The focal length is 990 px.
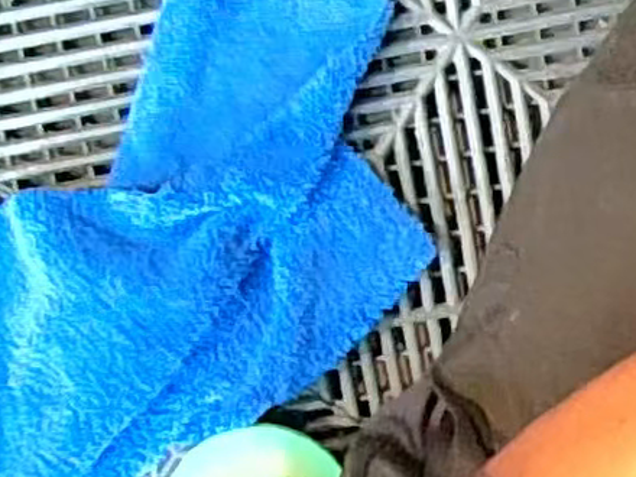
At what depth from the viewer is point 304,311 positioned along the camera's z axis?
50.6 centimetres

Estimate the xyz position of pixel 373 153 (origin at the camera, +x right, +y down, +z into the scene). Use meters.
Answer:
(0.029, -0.044, 0.514)

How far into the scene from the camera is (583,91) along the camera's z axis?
1.343ft

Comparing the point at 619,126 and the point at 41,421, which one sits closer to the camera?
the point at 619,126

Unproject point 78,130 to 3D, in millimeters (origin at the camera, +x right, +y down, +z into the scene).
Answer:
(-125, -57, 533)

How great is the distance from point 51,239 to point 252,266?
0.10m

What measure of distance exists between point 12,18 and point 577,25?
0.945ft

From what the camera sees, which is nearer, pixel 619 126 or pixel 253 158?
pixel 619 126

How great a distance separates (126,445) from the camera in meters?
0.51

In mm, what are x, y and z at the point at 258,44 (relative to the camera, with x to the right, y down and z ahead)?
(-29, -96, 494)

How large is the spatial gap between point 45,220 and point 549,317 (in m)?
0.25

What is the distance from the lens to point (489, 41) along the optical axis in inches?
19.83

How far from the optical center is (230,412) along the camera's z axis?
51.0 centimetres

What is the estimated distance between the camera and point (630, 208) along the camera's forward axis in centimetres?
38.3

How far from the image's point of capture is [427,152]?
51.4 cm

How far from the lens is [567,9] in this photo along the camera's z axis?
0.50 metres

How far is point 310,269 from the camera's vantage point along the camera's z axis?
0.51 m

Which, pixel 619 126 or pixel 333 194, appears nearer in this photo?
pixel 619 126

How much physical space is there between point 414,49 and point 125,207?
0.542 ft

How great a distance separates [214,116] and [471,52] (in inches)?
5.29

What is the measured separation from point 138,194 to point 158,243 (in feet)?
0.09
